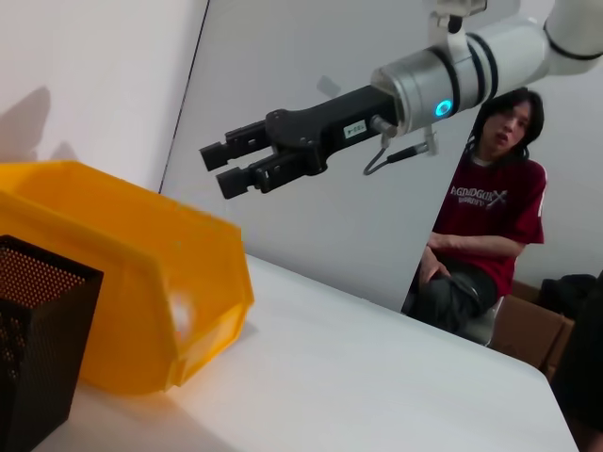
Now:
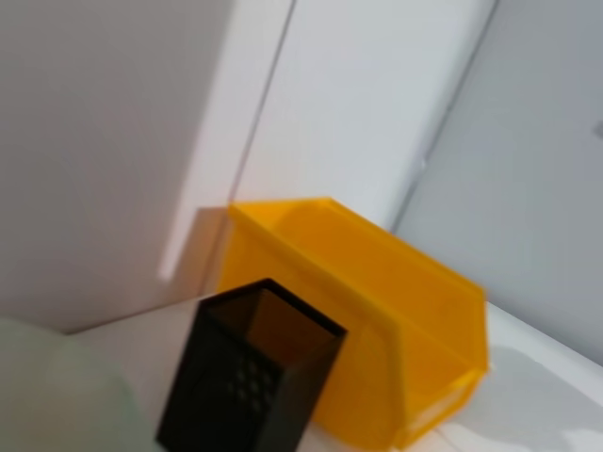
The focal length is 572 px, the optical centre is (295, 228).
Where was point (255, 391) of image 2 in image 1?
[0, 345]
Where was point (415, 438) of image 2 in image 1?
[190, 372]
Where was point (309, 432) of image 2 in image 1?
[80, 395]
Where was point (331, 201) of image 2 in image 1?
[76, 163]
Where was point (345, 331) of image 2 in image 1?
[99, 274]
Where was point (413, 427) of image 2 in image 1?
[186, 357]
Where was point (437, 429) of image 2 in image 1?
[215, 367]
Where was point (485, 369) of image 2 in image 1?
[251, 301]
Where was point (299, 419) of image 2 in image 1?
[61, 375]
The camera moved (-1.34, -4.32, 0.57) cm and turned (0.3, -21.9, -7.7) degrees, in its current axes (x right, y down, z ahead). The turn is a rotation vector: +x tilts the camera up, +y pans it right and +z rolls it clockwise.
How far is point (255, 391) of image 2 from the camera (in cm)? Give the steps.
Match in image 1: (0, 345)
Lens distortion: small
With the camera's turn undone = (0, 345) rotated by (-0.3, 21.9, 7.7) degrees = (229, 313)
Parallax in y = 313 - 391 = -78 px
Pixels from centre = 313 - 228 = 85 px
Depth = (focal length · move down - pixels from centre · move ahead) / parallax = (572 · (-4.32) - 85 · 0.57) / (-78) = (-2471.04 - 48.45) / (-78) = -2519.49 / (-78) = 32.3 cm
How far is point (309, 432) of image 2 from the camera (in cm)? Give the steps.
Match in image 1: (80, 395)
Lens distortion: small
With the camera's turn undone = (80, 395) rotated by (-0.3, 21.9, 7.7) degrees = (288, 372)
Parallax in y = 372 - 432 = -60 px
Pixels from centre = 372 - 228 = 144 px
Depth = (focal length · move down - pixels from centre · move ahead) / parallax = (572 · (-4.32) - 144 · 0.57) / (-60) = (-2471.04 - 82.08) / (-60) = -2553.12 / (-60) = 42.6 cm
